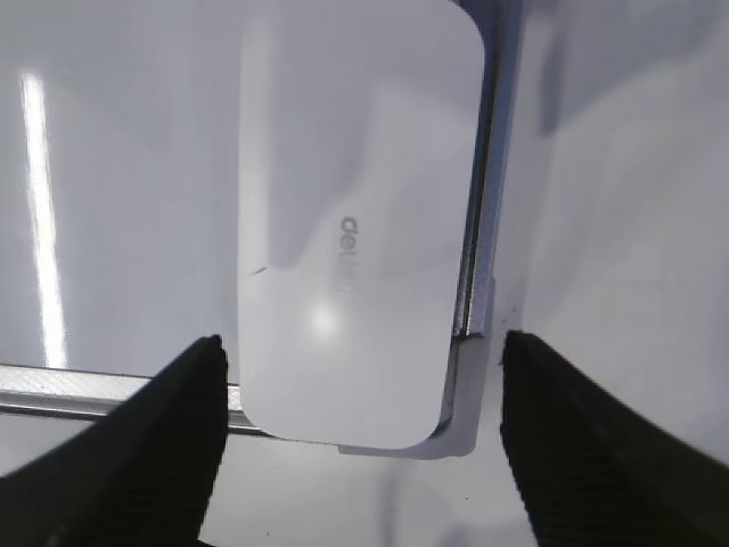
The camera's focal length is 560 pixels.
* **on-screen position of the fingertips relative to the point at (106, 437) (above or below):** above
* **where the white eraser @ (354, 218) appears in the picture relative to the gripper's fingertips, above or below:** above
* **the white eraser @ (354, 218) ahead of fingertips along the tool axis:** 4.0 cm
